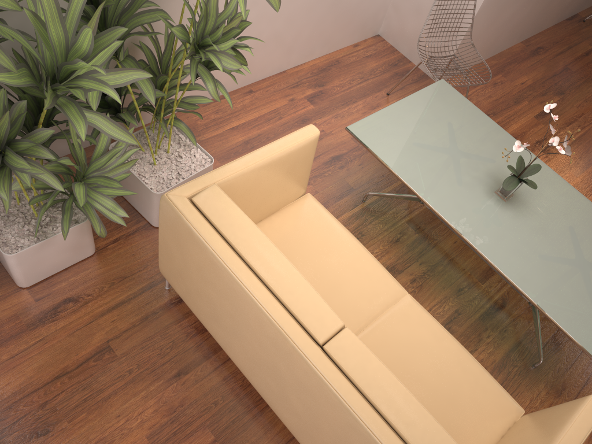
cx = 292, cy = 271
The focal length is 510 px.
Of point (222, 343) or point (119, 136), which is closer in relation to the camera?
point (119, 136)

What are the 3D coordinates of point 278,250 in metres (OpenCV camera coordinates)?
(-0.05, -0.08, 1.99)

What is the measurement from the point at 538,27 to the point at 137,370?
16.2 feet

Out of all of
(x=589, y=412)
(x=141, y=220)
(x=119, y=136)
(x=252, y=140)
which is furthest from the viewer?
(x=252, y=140)

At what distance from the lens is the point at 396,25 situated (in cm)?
429

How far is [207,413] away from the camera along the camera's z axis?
244cm

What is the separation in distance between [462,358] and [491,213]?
861mm

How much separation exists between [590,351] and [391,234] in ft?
4.32

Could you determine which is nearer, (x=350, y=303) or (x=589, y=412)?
(x=589, y=412)

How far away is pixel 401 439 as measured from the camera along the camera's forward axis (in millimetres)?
1748

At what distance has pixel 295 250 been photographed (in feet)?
8.30

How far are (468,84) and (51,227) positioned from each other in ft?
9.30

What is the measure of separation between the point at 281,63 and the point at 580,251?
243 centimetres

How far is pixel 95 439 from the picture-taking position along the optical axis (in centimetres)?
227

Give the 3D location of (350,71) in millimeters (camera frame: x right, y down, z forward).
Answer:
(465, -1607, 4098)

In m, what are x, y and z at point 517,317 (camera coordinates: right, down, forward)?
(1.39, 0.28, 3.15)

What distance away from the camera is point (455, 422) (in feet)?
7.34

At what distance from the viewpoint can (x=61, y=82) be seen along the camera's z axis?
5.60 feet

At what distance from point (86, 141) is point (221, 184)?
136 centimetres

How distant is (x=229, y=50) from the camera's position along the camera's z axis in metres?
2.23

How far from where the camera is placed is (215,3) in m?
1.84

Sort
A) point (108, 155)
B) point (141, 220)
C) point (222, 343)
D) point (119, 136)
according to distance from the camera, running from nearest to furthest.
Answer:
1. point (119, 136)
2. point (108, 155)
3. point (222, 343)
4. point (141, 220)

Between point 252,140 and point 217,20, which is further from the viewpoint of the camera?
point 252,140
